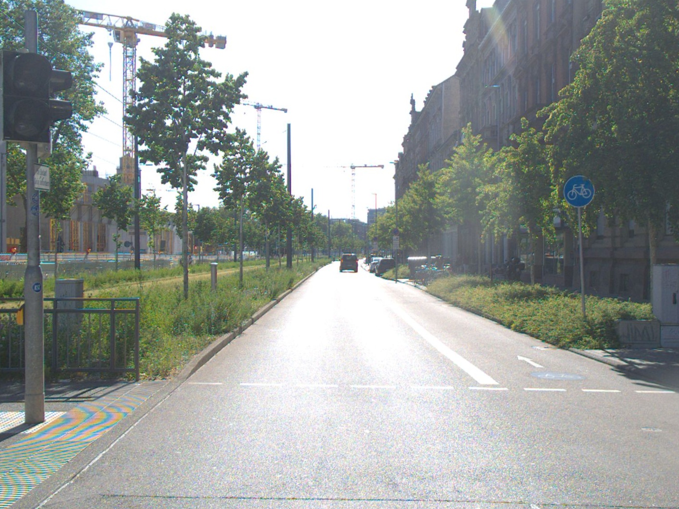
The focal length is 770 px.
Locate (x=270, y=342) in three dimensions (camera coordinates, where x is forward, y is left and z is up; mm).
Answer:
(13965, 1248, -1515)

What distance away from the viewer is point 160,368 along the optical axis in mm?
10057

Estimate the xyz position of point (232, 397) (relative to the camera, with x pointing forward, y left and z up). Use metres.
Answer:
(8.56, 1.18, -1.50)

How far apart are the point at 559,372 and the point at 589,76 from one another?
727cm

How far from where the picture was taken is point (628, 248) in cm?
2869

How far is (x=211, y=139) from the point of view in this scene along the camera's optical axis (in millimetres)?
16294

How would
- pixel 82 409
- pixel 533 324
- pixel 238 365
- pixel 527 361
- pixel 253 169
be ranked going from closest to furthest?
pixel 82 409, pixel 238 365, pixel 527 361, pixel 533 324, pixel 253 169

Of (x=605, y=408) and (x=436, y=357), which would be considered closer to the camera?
(x=605, y=408)

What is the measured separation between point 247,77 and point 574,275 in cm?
2211

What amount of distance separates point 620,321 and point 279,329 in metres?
6.81

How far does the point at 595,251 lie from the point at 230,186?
15.7 m

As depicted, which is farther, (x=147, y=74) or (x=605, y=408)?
(x=147, y=74)

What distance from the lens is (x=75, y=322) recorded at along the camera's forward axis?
447 inches

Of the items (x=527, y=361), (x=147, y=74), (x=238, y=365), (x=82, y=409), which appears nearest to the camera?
(x=82, y=409)

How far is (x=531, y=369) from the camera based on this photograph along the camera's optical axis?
11.1 metres

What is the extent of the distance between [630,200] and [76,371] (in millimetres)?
10504

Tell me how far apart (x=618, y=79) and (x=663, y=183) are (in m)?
3.43

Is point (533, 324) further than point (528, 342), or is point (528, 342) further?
point (533, 324)

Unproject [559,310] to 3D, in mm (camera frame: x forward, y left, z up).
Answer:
(16647, -4763, -1156)

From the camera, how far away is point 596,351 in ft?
44.1

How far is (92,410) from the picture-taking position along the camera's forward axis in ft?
24.9

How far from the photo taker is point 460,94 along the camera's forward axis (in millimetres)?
70594

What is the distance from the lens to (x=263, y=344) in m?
13.6
